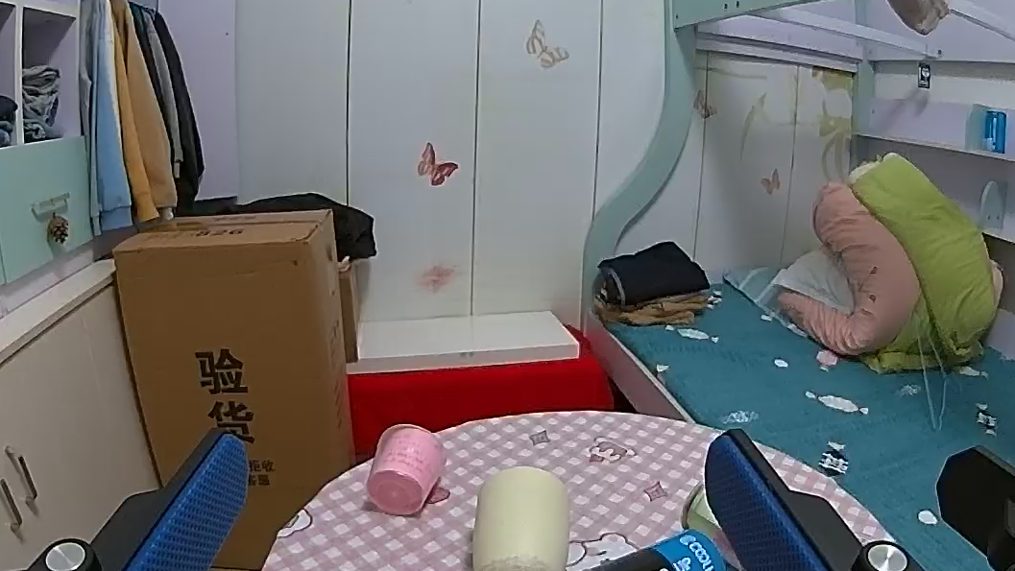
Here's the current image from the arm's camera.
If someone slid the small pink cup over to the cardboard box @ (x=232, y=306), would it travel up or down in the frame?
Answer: Up
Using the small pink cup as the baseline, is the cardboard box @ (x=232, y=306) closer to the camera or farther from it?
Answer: Farther
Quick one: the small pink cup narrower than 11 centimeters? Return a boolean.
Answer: True
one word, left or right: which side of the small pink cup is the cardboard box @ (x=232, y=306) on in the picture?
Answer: Left
